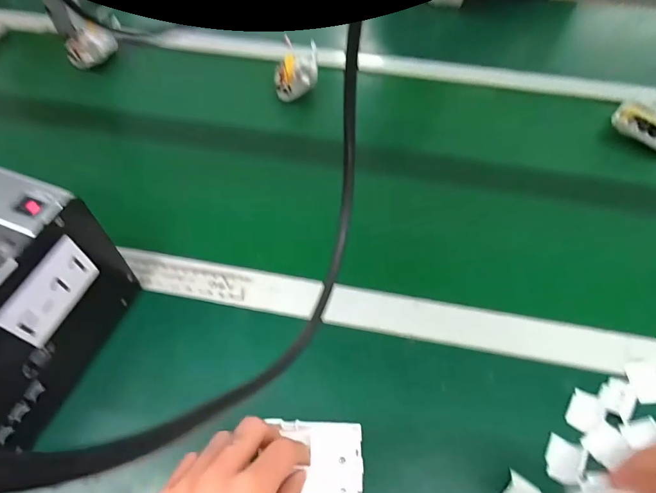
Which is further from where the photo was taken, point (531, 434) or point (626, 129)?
point (626, 129)

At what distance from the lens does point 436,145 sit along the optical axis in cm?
72.0

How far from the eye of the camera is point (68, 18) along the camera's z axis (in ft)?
2.00

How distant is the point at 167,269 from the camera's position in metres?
0.41

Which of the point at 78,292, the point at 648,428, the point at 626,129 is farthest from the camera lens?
the point at 626,129

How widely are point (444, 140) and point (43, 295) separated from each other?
0.65 meters

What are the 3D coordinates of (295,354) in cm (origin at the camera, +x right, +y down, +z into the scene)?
(-1.6, 5.0, 18.3)

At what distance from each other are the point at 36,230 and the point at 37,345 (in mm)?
89

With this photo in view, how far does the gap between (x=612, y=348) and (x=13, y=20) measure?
3.087 ft

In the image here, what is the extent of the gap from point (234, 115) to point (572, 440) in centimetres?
65.5

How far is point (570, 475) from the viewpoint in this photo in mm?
324

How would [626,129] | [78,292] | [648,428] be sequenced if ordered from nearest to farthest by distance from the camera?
[78,292] → [648,428] → [626,129]

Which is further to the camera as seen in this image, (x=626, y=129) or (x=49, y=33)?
(x=49, y=33)

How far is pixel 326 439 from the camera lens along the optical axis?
0.31m

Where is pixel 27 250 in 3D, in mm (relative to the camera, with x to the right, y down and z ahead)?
(-198, 3, 247)

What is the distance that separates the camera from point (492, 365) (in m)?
0.37

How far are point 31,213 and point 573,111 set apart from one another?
701 millimetres

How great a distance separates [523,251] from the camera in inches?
23.30

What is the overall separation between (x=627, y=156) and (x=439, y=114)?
0.904ft

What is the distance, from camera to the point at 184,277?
40.5 cm

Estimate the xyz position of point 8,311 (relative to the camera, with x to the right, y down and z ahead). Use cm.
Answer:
(-20.9, 4.2, 24.4)

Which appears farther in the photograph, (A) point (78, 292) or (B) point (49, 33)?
(B) point (49, 33)

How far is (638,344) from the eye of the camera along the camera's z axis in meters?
0.38
